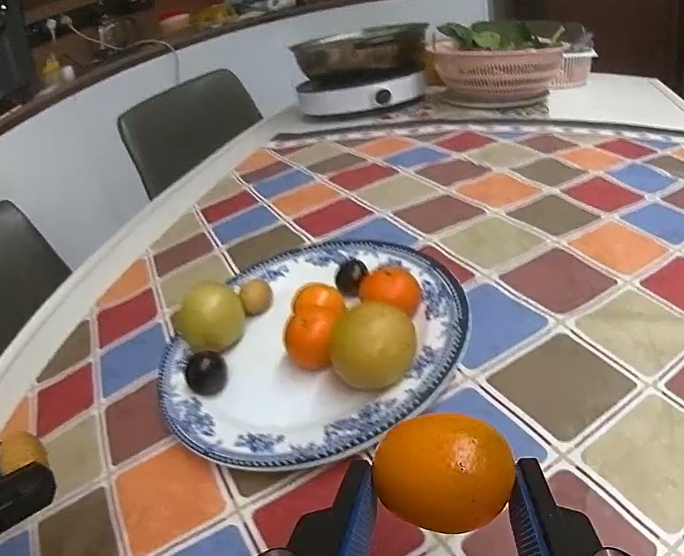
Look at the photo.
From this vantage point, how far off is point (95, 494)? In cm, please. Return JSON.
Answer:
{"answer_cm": 25.4}
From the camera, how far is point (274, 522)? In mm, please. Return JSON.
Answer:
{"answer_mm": 214}
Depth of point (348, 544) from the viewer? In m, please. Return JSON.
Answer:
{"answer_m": 0.083}
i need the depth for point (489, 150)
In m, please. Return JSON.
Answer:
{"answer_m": 0.563}
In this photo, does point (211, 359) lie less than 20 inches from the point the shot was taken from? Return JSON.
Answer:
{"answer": true}
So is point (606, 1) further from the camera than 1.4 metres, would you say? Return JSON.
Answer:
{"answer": true}
